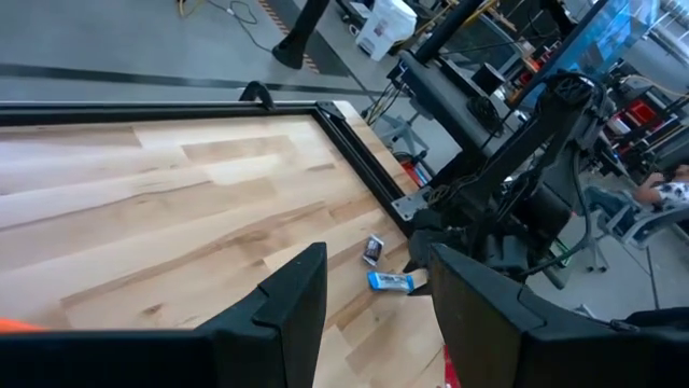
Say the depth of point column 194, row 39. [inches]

89.1in

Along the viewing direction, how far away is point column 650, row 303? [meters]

3.686m

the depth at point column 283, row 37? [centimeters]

303.0cm

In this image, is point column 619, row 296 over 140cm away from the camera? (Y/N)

Y

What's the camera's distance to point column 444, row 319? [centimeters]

9.2cm

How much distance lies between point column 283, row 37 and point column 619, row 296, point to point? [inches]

155.9in

